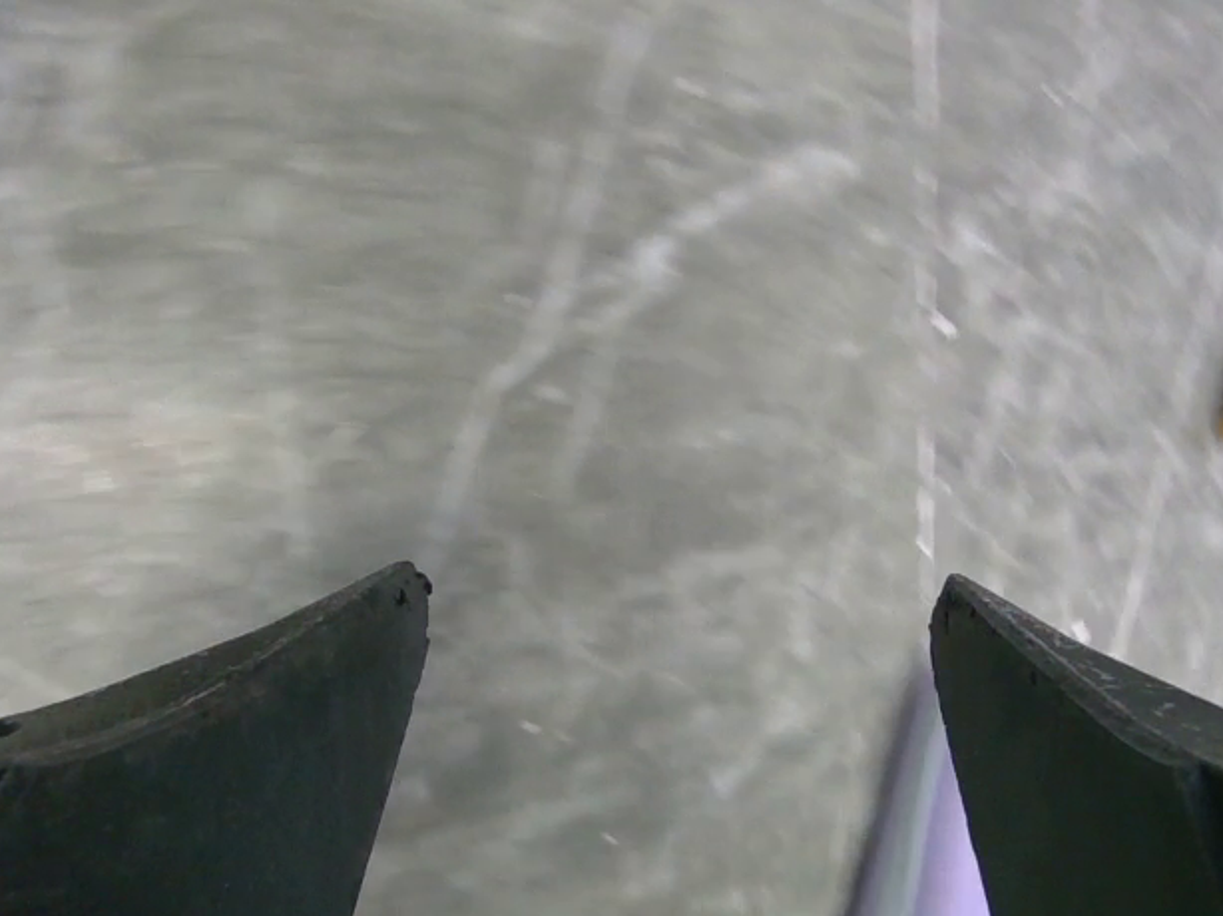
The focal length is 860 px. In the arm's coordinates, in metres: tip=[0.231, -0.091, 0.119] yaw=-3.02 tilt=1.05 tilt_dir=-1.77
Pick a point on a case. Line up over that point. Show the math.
Case: at (909, 857)
Where the gripper would land: (504, 568)
Offset right in the picture ~ 0.152 m
Offset up in the picture ~ -0.105 m
Picture right, in the arm's axes = (cos(yaw), sin(yaw)) = (cos(-3.02), sin(-3.02)) = (-0.993, -0.121)
Picture up, in the arm's axes = (-sin(yaw), cos(yaw)) = (0.121, -0.993)
Move = offset right * picture right + offset up * picture up = 0.152 * (-0.993, -0.121) + (-0.105) * (0.121, -0.993) = (-0.164, 0.086) m
Target = tip + move = (0.231, -0.091) + (-0.164, 0.086) = (0.067, -0.005) m
Length of the move = sqrt((-0.164)**2 + 0.086**2) = 0.185 m
Lined up before moving (within 0.02 m)? 0.185 >= 0.02, so no
